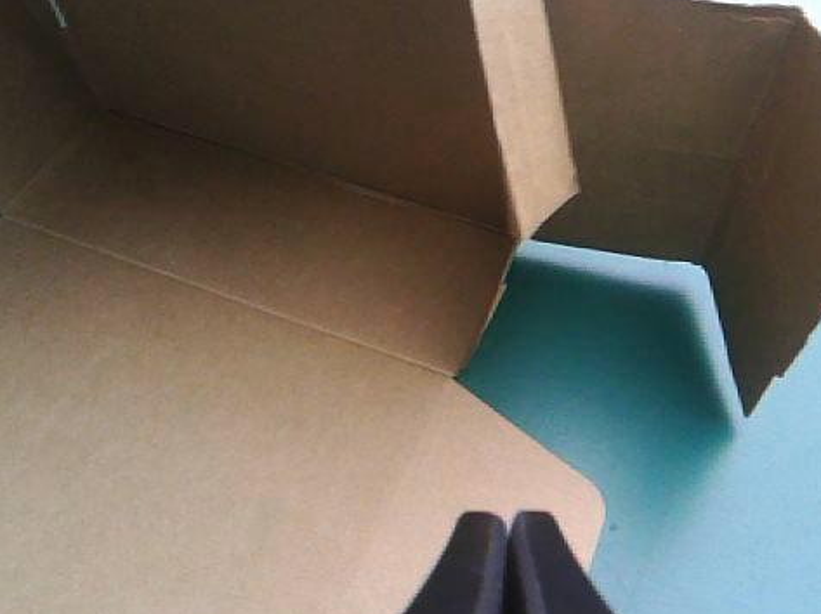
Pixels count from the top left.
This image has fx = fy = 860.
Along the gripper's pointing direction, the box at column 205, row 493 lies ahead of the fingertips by 0.25 metres.
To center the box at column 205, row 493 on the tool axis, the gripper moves 0.14 metres to the left and 0.13 metres down.
